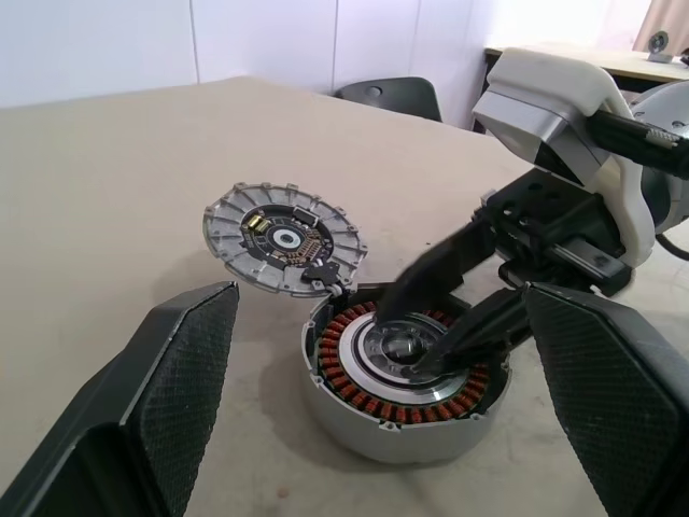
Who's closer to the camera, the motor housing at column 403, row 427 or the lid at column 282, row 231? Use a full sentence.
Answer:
Of the motor housing at column 403, row 427 and the lid at column 282, row 231, the camera is closer to the motor housing.
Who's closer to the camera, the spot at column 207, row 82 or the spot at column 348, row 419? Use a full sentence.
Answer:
Of the spot at column 207, row 82 and the spot at column 348, row 419, the camera is closer to the spot at column 348, row 419.
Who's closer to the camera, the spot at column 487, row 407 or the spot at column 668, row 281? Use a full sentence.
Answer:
Of the spot at column 487, row 407 and the spot at column 668, row 281, the camera is closer to the spot at column 487, row 407.
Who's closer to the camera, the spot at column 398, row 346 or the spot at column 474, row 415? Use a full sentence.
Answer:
Of the spot at column 398, row 346 and the spot at column 474, row 415, the camera is closer to the spot at column 474, row 415.
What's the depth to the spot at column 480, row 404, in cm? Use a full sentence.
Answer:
The depth at the spot at column 480, row 404 is 16.9 cm.
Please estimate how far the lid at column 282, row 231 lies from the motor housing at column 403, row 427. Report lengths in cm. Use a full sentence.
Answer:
The 3D distance between the lid at column 282, row 231 and the motor housing at column 403, row 427 comes to 12.5 cm.
